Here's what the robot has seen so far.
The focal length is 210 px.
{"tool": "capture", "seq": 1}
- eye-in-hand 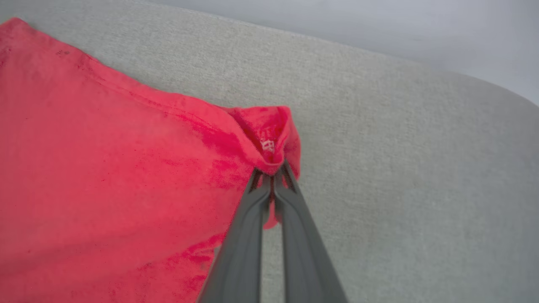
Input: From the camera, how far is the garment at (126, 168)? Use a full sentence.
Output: The garment at (126, 168) appears at a camera distance of 187 mm.
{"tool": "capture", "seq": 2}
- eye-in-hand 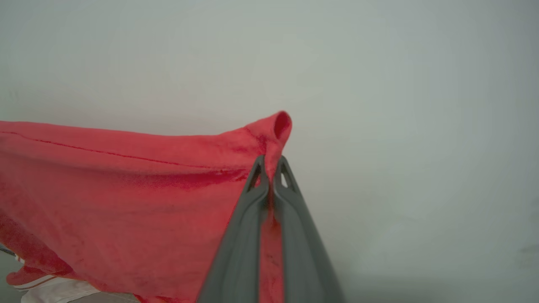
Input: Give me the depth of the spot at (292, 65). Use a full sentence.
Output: The spot at (292, 65) appears at a camera distance of 203 mm.
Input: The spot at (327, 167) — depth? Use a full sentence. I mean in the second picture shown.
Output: Measured from the camera, the spot at (327, 167) is 257 mm away.
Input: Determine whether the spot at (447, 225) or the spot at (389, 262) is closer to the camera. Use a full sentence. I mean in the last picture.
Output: Of the spot at (447, 225) and the spot at (389, 262), nearest the camera position is the spot at (447, 225).
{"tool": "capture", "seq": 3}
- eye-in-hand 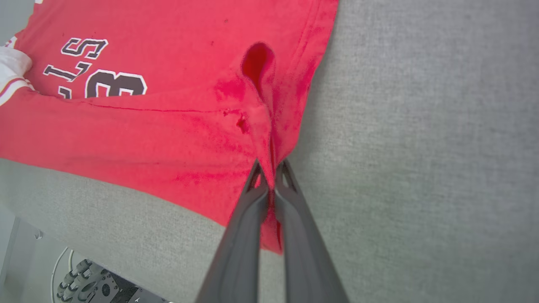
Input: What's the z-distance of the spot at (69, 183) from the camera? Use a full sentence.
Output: Measured from the camera, the spot at (69, 183) is 196 mm away.
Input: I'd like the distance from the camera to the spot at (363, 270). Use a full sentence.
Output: Looking through the camera, the spot at (363, 270) is about 117 mm away.
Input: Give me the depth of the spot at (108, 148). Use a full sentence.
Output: The estimated depth of the spot at (108, 148) from the camera is 170 mm.
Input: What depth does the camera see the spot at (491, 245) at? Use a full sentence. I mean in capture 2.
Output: Looking through the camera, the spot at (491, 245) is about 290 mm away.
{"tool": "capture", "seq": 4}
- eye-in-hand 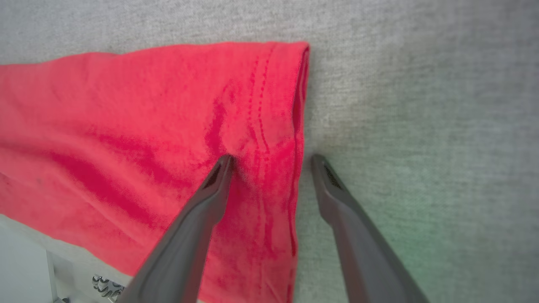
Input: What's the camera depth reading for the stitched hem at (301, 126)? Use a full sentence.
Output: Relative to the camera, the stitched hem at (301, 126) sits at a depth of 85 mm.
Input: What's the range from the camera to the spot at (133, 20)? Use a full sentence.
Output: Relative to the camera, the spot at (133, 20) sits at a depth of 108 mm.
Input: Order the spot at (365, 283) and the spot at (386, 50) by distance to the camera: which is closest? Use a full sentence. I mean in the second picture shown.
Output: Of the spot at (365, 283) and the spot at (386, 50), nearest the camera position is the spot at (386, 50).
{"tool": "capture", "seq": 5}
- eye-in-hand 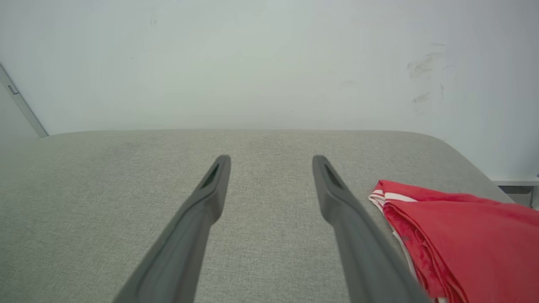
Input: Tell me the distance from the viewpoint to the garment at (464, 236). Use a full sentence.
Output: As far as I can tell, the garment at (464, 236) is 191 mm from the camera.
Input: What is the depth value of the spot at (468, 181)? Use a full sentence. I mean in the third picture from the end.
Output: The picture puts the spot at (468, 181) at a depth of 105 mm.
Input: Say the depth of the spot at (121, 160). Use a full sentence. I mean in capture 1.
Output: Looking through the camera, the spot at (121, 160) is about 188 mm away.
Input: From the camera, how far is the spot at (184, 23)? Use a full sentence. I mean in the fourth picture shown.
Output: Along the camera's viewing axis, the spot at (184, 23) is 97 mm out.
